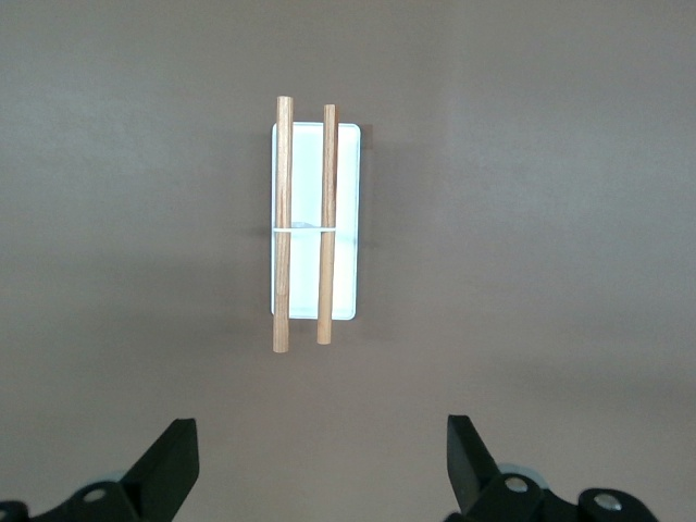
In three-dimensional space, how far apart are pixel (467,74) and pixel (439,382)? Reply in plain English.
The Euclidean distance from pixel (467,74) to pixel (439,382) measures 38.4 cm.
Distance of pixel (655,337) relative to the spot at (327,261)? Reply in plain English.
Taking depth into account, the spot at (327,261) and pixel (655,337) are 44.1 cm apart.
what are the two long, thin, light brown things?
they look like wooden rods.
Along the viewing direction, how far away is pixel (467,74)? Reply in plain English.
The camera sees pixel (467,74) at a depth of 50.0 cm.
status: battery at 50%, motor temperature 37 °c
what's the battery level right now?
the battery is at 50%.
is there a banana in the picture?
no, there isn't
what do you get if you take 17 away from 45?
28
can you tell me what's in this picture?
two wooden rods lie over a pale rounded rectangular piece on a plain grayish-brown surface, with black gripper fingers at the bottom.
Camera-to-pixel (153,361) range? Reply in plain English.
Pixel (153,361) is at a depth of 54.9 cm.
